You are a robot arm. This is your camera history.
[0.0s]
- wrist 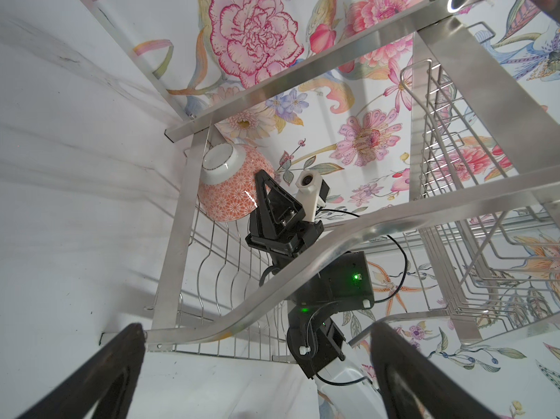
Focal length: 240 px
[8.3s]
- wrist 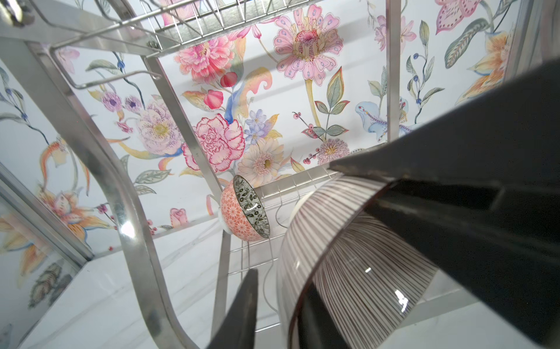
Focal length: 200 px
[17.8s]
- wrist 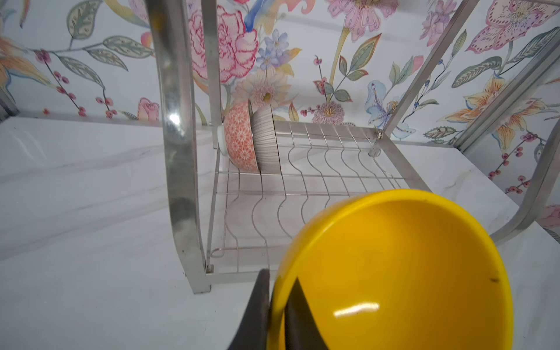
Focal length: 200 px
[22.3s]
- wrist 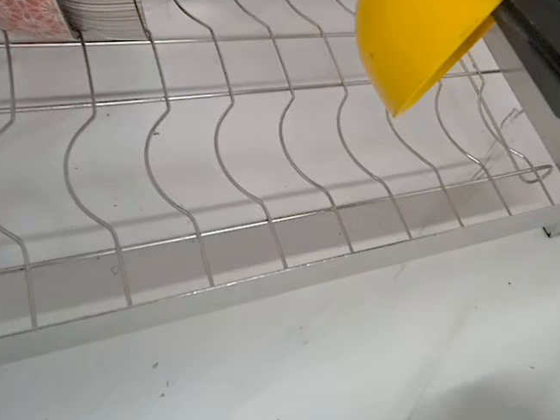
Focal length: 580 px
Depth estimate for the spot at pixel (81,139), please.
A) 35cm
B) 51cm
A) 35cm
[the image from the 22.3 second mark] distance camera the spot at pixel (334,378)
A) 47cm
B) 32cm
B) 32cm
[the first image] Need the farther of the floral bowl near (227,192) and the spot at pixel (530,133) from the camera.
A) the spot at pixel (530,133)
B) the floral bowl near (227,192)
B) the floral bowl near (227,192)
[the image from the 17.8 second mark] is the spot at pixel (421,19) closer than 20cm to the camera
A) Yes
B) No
B) No
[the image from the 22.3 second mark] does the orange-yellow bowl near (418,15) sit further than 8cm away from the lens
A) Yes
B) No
A) Yes
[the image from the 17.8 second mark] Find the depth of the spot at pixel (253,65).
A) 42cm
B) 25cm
A) 42cm
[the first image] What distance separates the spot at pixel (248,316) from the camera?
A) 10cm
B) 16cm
B) 16cm
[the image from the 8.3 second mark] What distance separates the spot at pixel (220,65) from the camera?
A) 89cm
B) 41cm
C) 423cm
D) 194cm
B) 41cm
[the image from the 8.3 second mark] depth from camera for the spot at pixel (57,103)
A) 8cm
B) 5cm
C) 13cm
C) 13cm
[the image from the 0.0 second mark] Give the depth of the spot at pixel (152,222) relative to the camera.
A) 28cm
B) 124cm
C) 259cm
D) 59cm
A) 28cm
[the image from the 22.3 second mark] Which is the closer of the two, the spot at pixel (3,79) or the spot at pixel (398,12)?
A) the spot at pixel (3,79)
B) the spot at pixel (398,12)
B) the spot at pixel (398,12)
